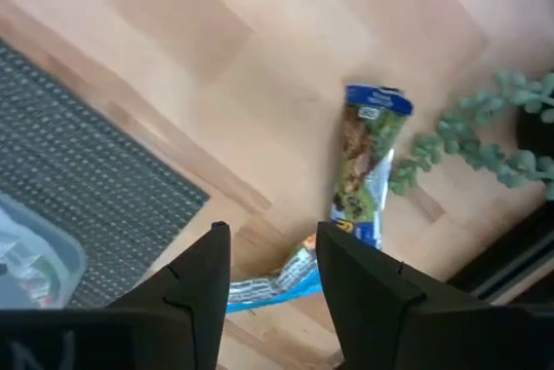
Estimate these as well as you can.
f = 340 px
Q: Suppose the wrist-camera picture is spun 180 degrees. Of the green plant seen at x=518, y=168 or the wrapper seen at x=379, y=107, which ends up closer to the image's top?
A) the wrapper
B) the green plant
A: B
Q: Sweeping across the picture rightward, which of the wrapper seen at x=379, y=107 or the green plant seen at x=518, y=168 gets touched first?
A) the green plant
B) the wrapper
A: B
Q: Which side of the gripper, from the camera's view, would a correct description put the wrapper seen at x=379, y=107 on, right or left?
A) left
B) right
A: B
